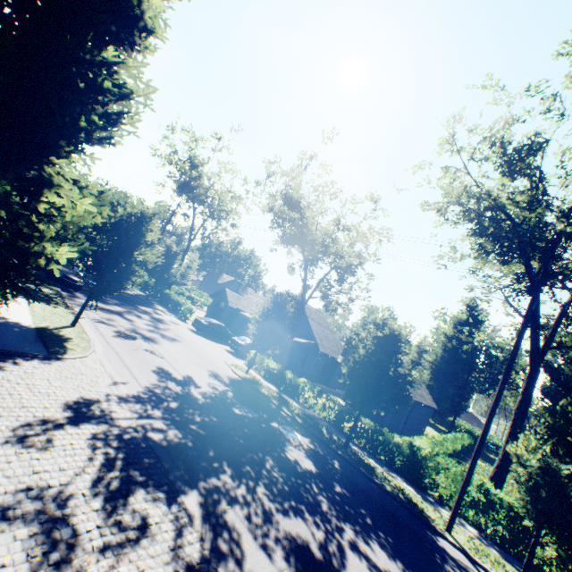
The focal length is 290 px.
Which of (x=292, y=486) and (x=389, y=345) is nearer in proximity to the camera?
(x=292, y=486)

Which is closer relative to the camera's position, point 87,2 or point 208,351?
point 87,2

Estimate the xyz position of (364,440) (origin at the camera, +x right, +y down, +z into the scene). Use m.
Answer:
(4.64, 9.14, 16.95)

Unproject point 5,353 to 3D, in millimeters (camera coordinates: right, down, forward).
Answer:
(-7860, 1893, 8023)

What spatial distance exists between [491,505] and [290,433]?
912 centimetres

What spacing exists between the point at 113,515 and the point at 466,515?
47.7 ft

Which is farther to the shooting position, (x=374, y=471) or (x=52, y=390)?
(x=374, y=471)

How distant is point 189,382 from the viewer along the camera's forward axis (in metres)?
12.9

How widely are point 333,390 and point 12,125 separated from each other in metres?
33.4

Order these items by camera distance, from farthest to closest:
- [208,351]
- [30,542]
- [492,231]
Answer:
[208,351] > [492,231] > [30,542]

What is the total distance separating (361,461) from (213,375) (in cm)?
859

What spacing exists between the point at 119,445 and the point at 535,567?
1586cm

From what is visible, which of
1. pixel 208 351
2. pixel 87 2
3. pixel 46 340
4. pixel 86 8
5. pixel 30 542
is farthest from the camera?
pixel 208 351

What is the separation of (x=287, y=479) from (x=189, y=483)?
11.5ft

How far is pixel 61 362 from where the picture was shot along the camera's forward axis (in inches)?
356

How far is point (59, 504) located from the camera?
4613 mm

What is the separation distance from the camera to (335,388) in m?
34.5

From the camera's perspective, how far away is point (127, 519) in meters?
4.88

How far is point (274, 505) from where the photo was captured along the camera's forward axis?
7.30m

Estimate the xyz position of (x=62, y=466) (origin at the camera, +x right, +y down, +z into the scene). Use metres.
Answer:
(-4.16, 3.36, 5.31)

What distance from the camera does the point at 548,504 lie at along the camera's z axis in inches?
356

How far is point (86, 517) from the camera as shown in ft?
15.1

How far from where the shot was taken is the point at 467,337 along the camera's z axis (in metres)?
48.1
